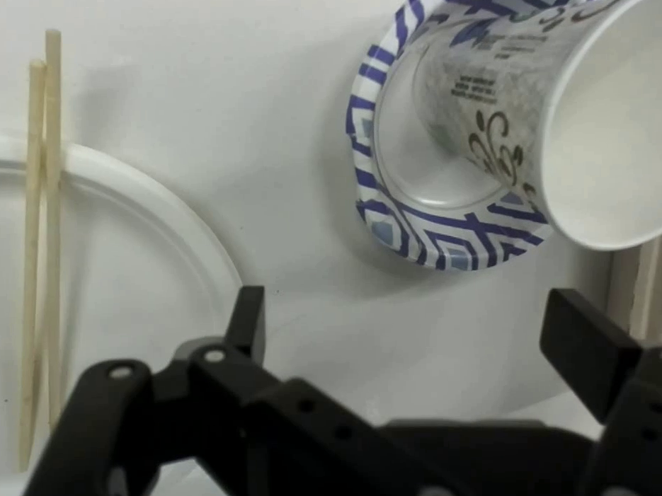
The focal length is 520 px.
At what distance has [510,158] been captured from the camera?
0.631 ft

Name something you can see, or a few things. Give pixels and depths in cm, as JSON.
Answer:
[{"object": "white plate", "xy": [195, 230], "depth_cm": 24.0}, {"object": "tapered printed paper cup", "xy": [492, 101], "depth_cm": 19.9}]

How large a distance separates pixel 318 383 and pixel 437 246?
115 mm

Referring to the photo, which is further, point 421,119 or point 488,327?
point 488,327

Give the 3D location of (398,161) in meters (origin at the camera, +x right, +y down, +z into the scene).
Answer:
(0.036, -0.046, 0.280)

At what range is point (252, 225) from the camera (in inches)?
10.53

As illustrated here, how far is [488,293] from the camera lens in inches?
13.13

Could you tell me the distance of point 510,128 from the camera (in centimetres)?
18.7

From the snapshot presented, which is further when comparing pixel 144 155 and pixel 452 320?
pixel 452 320

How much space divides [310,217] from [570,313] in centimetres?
15.5

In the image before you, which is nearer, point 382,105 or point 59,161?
point 59,161

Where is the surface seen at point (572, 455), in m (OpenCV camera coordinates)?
(0.041, 0.035, 0.090)

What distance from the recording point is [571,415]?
16.20 inches

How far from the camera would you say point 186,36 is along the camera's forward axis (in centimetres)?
22.4

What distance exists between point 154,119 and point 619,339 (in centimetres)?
19.9

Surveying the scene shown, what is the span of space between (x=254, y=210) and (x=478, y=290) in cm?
15.4

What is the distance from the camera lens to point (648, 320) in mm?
316

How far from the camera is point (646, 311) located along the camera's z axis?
314 mm
